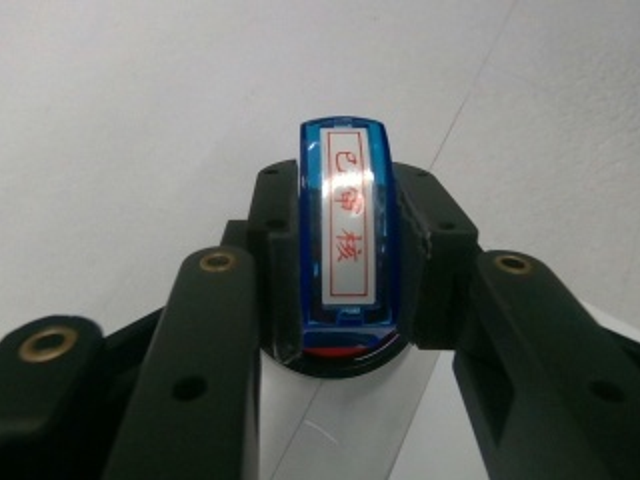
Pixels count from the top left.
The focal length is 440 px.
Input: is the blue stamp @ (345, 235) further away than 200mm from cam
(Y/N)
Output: N
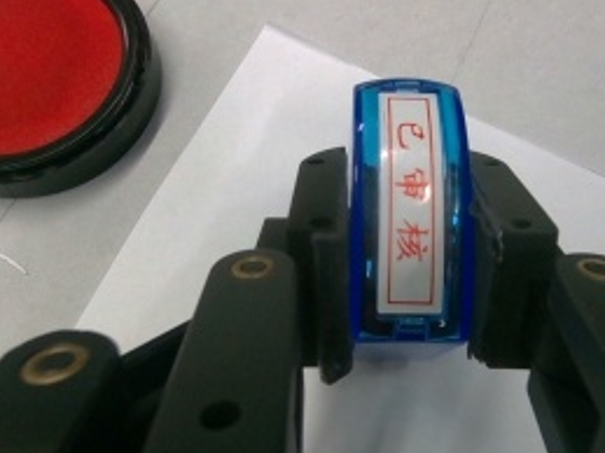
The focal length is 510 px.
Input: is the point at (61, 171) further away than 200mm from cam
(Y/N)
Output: N
